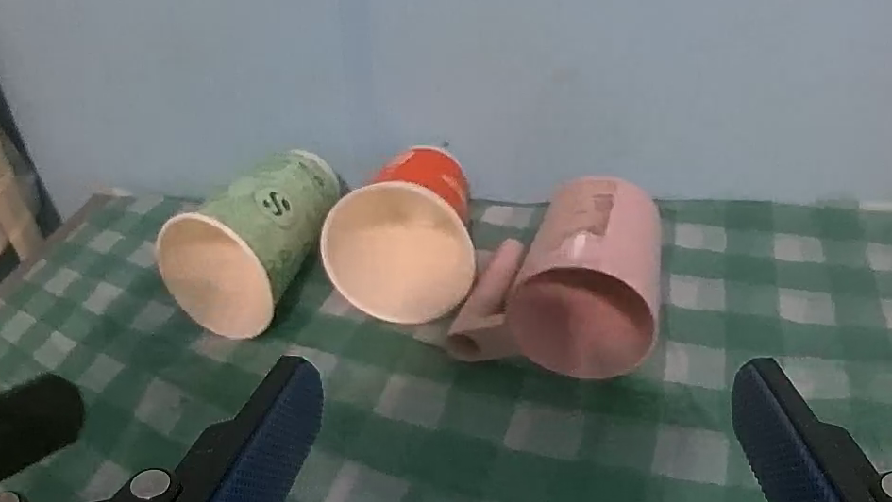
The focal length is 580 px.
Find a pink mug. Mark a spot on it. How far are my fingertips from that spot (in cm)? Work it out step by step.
Where the fingertips would meet: pixel (533, 372), depth ≈ 12.9 cm
Pink mug: pixel (580, 300), depth ≈ 31.1 cm
Ahead = object depth − fingertip depth = 31.1 − 12.9 = 18.2 cm
Right of the fingertips ≈ 2.7 cm
Down from the fingertips ≈ 1.1 cm
Distance = √(ahead² + right² + down²) = √(18.2² + 2.7² + 1.1²) = 18.4 cm
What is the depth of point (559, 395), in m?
0.279
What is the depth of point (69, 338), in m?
0.314
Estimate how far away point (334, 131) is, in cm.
42.3
